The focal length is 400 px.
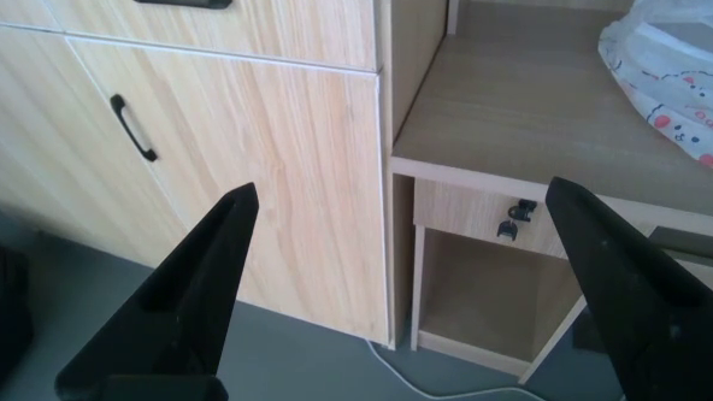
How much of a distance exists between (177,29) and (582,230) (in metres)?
0.46

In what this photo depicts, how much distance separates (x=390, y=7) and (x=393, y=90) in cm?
9.3

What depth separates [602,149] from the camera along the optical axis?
46.5 centimetres

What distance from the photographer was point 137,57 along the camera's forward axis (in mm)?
484

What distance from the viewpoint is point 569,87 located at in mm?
542

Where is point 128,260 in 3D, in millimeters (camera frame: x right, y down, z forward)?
(-654, 174, 1136)

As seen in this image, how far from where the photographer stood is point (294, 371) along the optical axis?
3.105ft

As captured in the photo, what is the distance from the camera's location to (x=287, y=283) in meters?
0.82

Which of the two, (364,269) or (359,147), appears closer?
(359,147)

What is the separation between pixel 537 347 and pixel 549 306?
10.0 centimetres

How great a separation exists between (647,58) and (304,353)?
890mm

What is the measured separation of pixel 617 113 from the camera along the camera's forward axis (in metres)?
0.50

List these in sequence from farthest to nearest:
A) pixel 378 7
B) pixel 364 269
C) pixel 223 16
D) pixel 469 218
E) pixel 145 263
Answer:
pixel 145 263
pixel 364 269
pixel 469 218
pixel 223 16
pixel 378 7

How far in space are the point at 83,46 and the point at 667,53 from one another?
695 mm

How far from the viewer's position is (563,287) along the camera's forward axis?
72.0 centimetres

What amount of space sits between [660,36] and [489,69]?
0.21 meters

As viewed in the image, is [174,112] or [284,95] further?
[174,112]

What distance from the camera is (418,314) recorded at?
821 mm

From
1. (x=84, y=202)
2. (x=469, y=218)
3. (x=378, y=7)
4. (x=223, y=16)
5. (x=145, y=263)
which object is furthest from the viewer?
(x=145, y=263)

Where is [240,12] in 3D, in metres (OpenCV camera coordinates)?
(-0.115, -0.187, 0.397)

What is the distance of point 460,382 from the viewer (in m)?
0.93

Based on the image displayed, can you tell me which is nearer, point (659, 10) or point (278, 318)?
point (659, 10)

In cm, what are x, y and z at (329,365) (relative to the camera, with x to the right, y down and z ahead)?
(-6.4, 40.5, 95.5)
